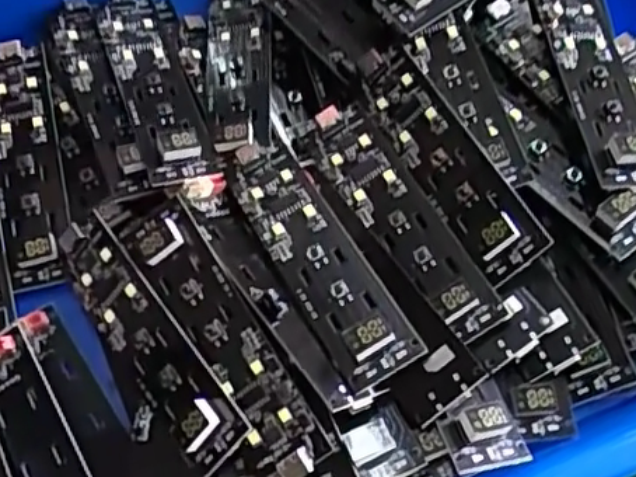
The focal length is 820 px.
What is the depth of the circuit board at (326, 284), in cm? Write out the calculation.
Edges: (244, 149), (397, 372)
Actual span ≈ 8.2 cm
Apparent span = √((397 − 244)² + (372 − 149)²) = 270 px
Distance from the camera = focal length × actual span / apparent span = 820 × 8.2 / 270 = 24.9 cm
